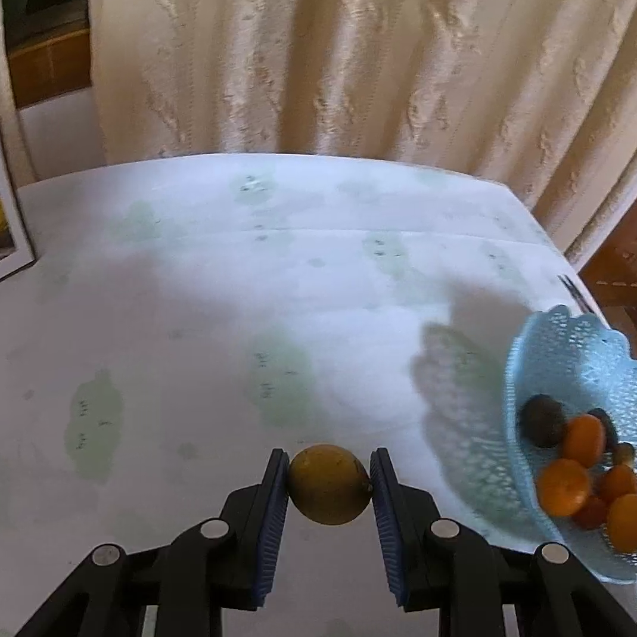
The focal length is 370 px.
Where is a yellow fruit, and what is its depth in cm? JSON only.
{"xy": [328, 484], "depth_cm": 10.2}
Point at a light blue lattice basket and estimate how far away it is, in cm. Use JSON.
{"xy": [569, 358], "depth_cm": 26.3}
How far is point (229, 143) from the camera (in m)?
0.450
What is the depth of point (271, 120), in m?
0.539
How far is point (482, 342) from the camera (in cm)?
28.1
